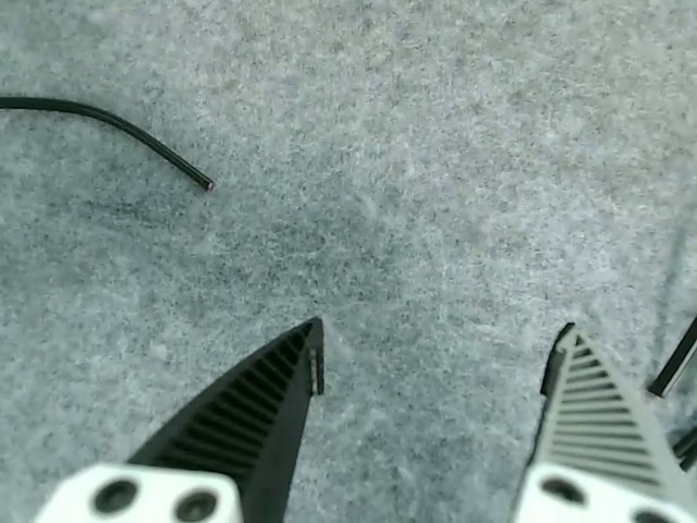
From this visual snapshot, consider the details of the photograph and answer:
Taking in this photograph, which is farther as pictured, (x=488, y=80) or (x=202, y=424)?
(x=488, y=80)

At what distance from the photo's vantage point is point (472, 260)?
0.596 feet

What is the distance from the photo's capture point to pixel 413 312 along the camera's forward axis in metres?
0.178

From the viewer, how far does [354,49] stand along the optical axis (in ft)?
0.623

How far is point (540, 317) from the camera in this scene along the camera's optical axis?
180mm

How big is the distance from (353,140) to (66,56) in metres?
0.111

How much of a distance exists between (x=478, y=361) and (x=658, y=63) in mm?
140

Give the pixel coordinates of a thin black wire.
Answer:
[112, 119]

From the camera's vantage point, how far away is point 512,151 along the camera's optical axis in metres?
0.188

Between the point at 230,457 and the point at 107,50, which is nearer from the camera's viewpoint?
the point at 230,457

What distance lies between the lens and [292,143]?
184 millimetres

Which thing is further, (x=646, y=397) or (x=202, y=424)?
(x=646, y=397)

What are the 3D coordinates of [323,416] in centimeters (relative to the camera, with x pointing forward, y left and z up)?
(17.2, 0.8, -5.4)

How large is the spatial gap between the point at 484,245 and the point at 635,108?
83 millimetres

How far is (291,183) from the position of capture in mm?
182

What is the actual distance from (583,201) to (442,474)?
113mm

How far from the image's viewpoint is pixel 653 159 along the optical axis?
0.191m

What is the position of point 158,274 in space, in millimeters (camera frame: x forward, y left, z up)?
(176, 67, -4)
